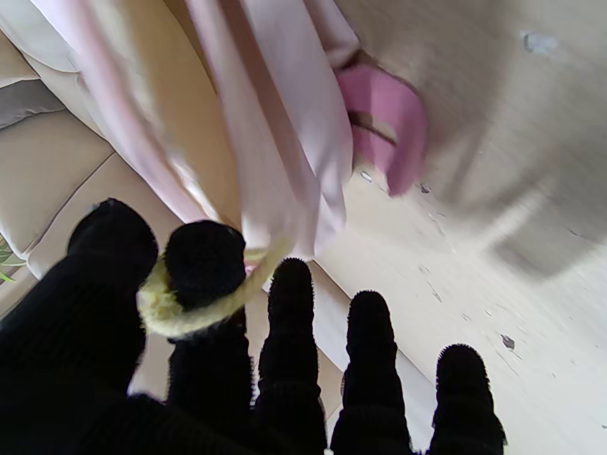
> Camera distance of pixel (484, 337) in mm?
229
> How much larger is the depth of pixel (42, 55) than that of pixel (122, 228) in mm?
638
> Depth to pixel (541, 229), please. (in mm)
127
> If you measured straight from pixel (122, 228) to pixel (432, 330) with a ruler, what would you get in mm?
292
